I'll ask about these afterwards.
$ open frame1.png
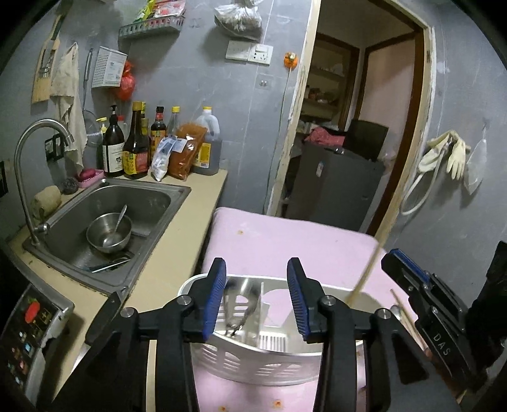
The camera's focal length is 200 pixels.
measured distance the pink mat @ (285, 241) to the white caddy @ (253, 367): 0.312 meters
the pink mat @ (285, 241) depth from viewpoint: 0.427 meters
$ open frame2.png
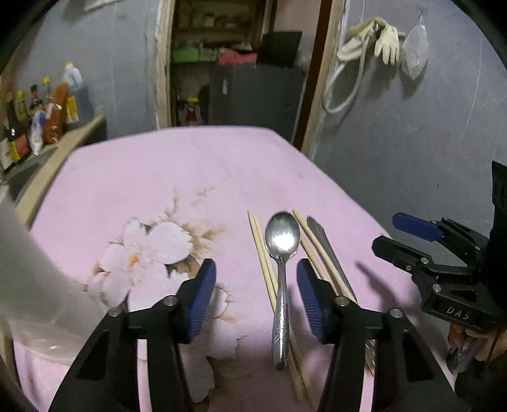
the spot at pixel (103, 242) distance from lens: 0.155 meters
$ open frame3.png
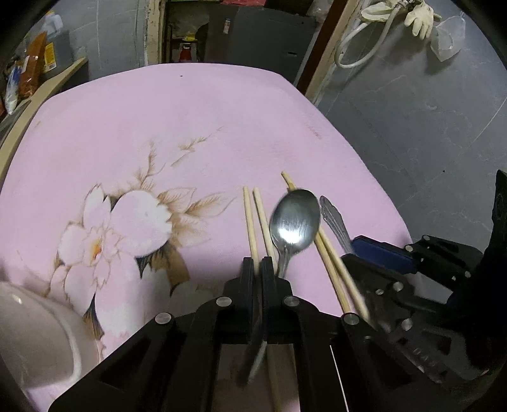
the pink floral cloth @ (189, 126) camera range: 0.167 meters
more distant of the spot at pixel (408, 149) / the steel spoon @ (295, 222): the spot at pixel (408, 149)
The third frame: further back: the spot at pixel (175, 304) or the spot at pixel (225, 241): the spot at pixel (225, 241)
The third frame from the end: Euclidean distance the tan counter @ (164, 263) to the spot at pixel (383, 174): 1.446 meters
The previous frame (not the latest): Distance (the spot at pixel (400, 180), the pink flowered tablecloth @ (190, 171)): 0.763 meters
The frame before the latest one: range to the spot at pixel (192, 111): 1.405 meters
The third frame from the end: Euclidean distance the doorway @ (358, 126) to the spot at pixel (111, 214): 1.763 meters
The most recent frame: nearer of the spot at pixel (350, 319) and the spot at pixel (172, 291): the spot at pixel (350, 319)
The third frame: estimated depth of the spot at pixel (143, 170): 0.134 meters
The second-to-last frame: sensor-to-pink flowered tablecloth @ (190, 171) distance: 0.251 meters
